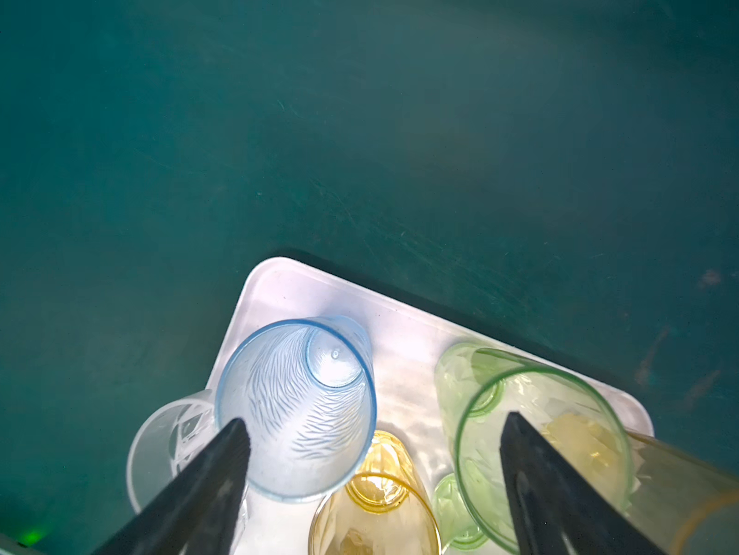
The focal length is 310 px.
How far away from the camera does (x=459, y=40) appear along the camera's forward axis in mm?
311

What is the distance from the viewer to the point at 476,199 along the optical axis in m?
0.303

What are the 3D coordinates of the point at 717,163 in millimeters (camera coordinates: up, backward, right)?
(102, -292, 334)

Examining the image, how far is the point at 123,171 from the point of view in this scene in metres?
0.324

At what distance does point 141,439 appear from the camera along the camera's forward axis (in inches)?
8.53

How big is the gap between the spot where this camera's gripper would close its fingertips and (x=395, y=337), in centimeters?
20.3

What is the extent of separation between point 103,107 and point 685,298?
2.015 feet

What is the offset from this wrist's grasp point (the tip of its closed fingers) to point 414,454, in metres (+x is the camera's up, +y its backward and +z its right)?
(-0.105, -0.197, 0.042)

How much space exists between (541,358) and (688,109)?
272mm

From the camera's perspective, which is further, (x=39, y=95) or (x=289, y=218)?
(x=39, y=95)

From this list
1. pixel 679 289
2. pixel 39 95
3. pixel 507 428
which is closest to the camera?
pixel 507 428

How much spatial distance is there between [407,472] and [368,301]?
0.141 metres

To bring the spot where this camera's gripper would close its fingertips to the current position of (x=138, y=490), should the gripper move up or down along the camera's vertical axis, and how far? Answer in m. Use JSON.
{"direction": "down", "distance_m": 0.087}

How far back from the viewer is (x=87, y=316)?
1.046 ft

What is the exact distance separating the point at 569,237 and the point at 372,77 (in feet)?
0.812

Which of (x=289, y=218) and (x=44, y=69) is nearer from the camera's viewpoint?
(x=289, y=218)

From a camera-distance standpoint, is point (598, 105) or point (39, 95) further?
point (39, 95)

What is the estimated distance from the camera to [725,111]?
0.294 meters

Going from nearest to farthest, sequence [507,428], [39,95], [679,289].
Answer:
1. [507,428]
2. [679,289]
3. [39,95]

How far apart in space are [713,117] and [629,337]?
0.220 metres

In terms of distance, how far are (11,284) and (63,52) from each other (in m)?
0.244

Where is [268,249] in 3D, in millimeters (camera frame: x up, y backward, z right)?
(28, -312, -102)

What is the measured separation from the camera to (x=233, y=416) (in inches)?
6.50

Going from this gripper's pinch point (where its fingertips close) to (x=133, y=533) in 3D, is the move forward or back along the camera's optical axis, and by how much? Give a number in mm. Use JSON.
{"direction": "back", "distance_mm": 37}

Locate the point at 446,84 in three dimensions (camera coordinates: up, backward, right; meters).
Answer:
(0.186, -0.309, 0.079)

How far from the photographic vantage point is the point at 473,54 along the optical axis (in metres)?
0.309

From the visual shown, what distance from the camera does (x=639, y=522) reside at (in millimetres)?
274
